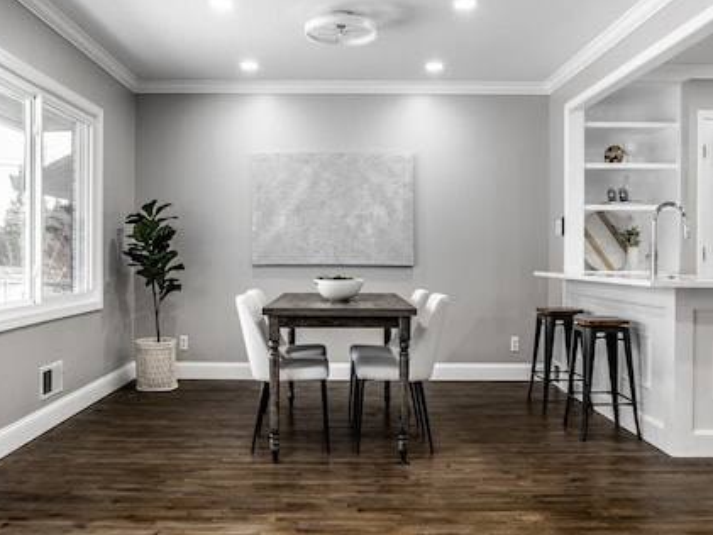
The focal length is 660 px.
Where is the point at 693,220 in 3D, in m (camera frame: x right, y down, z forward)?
(2.69, -0.38, 5.40)

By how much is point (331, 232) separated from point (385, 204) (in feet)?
1.74

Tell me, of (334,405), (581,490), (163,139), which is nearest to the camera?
(581,490)

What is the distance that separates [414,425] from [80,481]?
2037 mm

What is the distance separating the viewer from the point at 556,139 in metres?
5.70

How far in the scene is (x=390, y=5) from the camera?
3955 mm

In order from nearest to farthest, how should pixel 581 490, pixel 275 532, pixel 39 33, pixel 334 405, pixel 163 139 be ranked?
1. pixel 275 532
2. pixel 581 490
3. pixel 39 33
4. pixel 334 405
5. pixel 163 139

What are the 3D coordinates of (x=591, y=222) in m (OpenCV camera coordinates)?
(2.03, -0.39, 5.80)

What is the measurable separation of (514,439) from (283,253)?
2581 mm

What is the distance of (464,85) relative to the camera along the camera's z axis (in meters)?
5.75

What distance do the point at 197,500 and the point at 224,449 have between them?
77cm

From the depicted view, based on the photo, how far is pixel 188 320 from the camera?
577cm

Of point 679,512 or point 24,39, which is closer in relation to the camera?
point 679,512

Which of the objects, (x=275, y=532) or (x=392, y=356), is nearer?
(x=275, y=532)

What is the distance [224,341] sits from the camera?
19.0 feet

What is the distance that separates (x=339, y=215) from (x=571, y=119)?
2049 millimetres

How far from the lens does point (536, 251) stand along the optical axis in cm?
586

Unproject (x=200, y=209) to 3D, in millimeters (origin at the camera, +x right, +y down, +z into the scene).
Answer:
(-1369, -514, 5761)

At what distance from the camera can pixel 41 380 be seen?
13.1 feet

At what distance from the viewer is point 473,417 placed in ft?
15.0

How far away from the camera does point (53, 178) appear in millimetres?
4387

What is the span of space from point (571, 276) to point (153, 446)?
3.03 m

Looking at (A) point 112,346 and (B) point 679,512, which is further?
(A) point 112,346
